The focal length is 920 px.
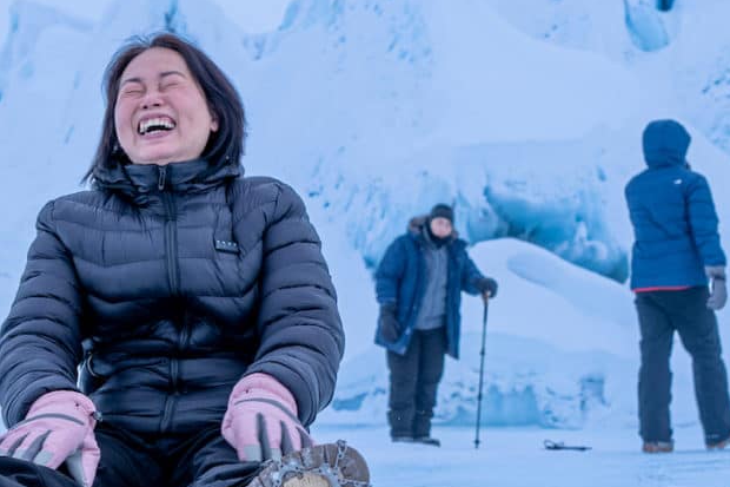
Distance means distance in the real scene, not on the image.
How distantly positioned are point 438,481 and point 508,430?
13.2 feet

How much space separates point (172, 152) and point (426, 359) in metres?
3.31

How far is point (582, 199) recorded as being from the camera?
26.7ft

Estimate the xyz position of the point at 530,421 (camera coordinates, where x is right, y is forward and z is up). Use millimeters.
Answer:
(1301, 7203, -1400)

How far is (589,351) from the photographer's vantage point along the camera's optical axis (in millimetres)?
7142

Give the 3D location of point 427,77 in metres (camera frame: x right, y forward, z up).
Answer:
(0.58, 8.55, 1.54)

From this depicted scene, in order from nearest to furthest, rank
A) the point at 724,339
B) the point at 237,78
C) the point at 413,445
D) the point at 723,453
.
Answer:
1. the point at 723,453
2. the point at 413,445
3. the point at 724,339
4. the point at 237,78

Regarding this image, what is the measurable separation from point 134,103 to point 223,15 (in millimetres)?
13069

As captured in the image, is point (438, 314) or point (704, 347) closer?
point (704, 347)

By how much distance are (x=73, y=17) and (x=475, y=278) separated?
724 inches

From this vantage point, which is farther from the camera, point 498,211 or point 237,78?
point 237,78

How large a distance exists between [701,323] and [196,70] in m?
2.66

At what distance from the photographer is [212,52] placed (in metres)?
12.9

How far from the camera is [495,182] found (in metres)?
8.00

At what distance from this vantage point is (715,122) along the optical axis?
18.9m

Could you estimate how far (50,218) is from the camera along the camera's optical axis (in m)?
1.60

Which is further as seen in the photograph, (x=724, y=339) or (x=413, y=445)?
(x=724, y=339)

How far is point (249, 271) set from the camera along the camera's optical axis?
5.07ft

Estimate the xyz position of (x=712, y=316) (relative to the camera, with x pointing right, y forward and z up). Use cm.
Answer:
(142, 375, -30)

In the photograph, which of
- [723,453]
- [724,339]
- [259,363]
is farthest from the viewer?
[724,339]

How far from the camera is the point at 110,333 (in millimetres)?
1556

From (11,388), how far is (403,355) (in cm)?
349

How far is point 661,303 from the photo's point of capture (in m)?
3.75
